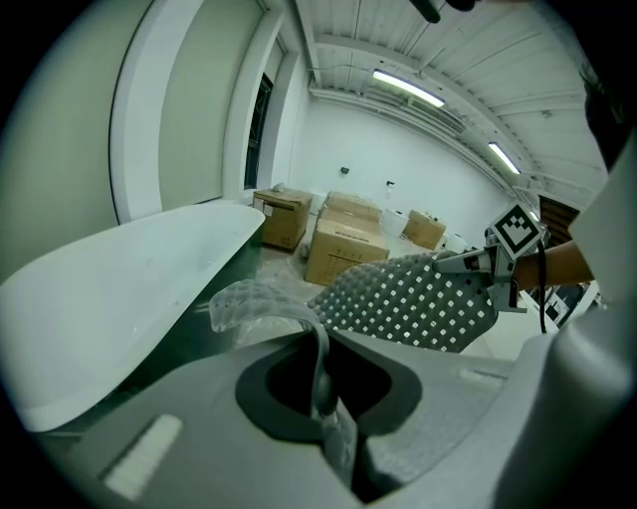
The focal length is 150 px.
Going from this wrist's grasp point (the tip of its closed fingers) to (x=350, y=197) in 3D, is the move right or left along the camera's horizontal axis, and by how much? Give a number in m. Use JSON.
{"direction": "right", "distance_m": 0.304}

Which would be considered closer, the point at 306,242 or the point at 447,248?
the point at 306,242

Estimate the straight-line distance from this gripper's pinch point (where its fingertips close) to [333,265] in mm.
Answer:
971

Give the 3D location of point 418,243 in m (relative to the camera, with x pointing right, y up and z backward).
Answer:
(2.174, 0.296, -2.924)

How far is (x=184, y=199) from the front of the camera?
33.33 inches

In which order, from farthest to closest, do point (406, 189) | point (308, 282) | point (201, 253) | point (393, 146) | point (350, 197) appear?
point (406, 189), point (393, 146), point (350, 197), point (308, 282), point (201, 253)

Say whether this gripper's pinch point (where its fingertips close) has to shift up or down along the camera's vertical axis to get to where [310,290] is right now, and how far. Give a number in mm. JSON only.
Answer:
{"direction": "down", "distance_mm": 207}

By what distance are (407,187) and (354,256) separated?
2.995 m

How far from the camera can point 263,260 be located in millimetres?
1297

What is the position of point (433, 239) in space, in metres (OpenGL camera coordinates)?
(2.464, 0.378, -2.767)

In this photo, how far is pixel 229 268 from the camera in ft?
1.216

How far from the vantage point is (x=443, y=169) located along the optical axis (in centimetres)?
255.3

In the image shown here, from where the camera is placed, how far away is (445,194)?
281.7 centimetres

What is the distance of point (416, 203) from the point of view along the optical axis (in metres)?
3.039

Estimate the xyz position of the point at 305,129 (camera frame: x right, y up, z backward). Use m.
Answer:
(-0.275, 2.577, -2.508)

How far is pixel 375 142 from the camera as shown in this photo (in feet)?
8.326

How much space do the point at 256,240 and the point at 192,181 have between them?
2.733 feet

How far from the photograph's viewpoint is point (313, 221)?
2.543 m

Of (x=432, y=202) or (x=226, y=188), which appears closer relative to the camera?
(x=226, y=188)

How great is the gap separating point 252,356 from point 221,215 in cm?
102.9

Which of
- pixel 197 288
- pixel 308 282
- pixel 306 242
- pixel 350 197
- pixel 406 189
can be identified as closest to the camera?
pixel 197 288

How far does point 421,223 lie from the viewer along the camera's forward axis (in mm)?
2804

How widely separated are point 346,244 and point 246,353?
0.950m

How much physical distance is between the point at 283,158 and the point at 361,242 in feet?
6.443

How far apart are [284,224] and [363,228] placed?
0.699 m

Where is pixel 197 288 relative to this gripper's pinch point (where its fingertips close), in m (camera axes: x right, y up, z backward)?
(-0.231, -0.006, -0.121)

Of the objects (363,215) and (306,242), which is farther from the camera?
(306,242)
